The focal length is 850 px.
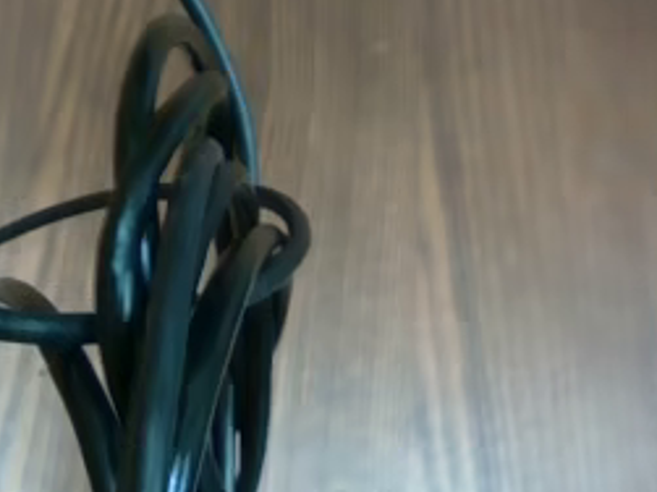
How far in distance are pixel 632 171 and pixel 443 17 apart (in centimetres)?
11.5

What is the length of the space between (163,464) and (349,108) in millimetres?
305

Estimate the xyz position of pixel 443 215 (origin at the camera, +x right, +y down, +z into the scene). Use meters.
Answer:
(0.047, -0.012, 0.384)

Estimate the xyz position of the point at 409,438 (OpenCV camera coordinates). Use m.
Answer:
(0.031, 0.075, 0.339)

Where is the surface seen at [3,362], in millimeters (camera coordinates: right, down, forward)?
(-112, 40, 279)

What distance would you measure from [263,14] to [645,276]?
0.684ft

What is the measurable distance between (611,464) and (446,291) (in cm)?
10.0

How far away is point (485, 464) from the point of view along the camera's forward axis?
0.350 meters

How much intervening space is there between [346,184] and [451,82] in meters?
0.079

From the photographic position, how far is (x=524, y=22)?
444 mm

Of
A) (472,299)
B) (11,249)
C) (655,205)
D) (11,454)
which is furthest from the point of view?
(655,205)

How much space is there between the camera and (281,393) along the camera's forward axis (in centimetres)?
32.2

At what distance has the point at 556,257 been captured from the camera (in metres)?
0.403

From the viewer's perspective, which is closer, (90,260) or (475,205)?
(90,260)

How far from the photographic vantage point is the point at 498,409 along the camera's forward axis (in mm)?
362

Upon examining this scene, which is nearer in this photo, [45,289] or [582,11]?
[45,289]

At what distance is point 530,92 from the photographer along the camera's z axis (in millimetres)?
429

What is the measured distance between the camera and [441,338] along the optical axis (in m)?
0.362

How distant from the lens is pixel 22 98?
1.039ft

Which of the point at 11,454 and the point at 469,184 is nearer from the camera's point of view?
the point at 11,454

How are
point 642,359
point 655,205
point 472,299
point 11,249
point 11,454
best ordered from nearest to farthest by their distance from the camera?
point 11,454, point 11,249, point 472,299, point 642,359, point 655,205

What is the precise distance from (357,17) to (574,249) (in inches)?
5.57

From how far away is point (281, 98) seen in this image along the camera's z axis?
36.8 centimetres
